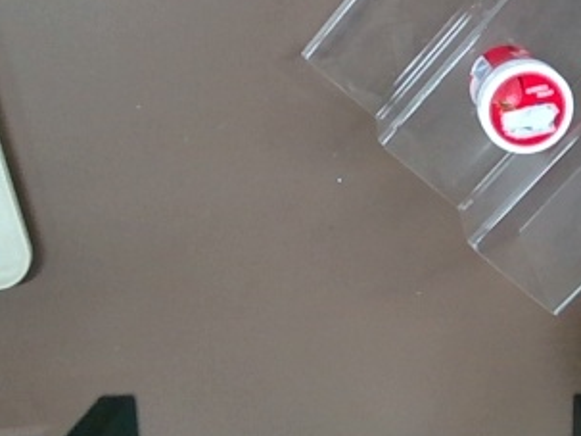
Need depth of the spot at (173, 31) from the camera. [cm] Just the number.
60.1
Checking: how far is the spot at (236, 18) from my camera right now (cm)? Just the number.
59.1
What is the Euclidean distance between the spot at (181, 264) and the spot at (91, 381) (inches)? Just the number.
5.6
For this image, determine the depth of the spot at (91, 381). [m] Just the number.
0.729
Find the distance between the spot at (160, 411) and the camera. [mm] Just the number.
732
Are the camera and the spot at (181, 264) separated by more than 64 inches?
Nope
